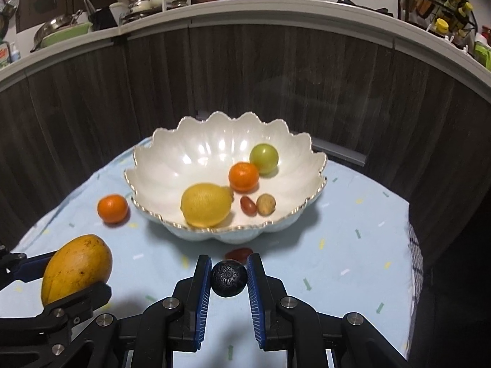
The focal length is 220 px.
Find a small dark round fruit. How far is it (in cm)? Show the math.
Position in the image: (228, 275)
Edges: (227, 297), (231, 259)
Apparent size = √((231 − 227)² + (297 − 259)²) = 38 px
Physical size ≈ 2.1 cm
Depth = focal length × physical size ÷ apparent size = 220 × 2.1 ÷ 38 = 12.2 cm
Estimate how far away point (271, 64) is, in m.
0.503
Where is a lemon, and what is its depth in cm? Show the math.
Position in the image: (206, 203)
Edges: (181, 205), (231, 205)
Apparent size = 231 − 181 = 50 px
Physical size ≈ 6.0 cm
Depth = focal length × physical size ÷ apparent size = 220 × 6.0 ÷ 50 = 26.4 cm
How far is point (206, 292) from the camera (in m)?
0.096
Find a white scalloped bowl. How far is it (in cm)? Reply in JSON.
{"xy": [192, 153], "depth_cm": 39.4}
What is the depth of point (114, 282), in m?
0.229
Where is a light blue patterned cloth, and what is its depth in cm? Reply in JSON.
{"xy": [343, 259], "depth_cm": 24.4}
